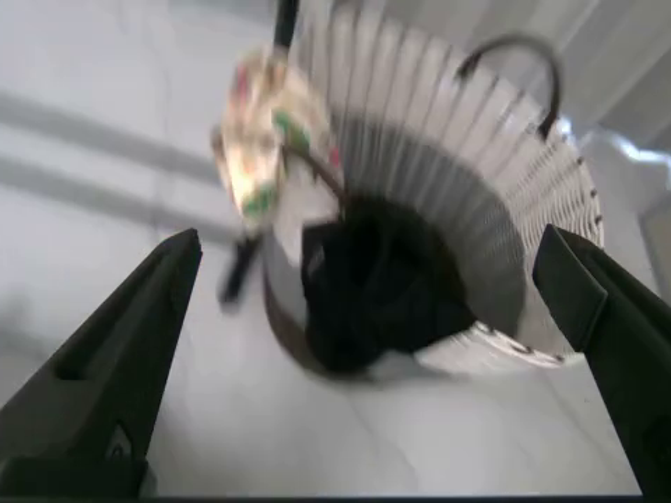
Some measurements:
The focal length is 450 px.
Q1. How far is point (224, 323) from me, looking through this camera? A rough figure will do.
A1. around 84 cm

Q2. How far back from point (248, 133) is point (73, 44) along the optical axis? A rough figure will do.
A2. around 66 cm

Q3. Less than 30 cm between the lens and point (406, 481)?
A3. no

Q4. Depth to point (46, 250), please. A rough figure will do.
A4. around 83 cm

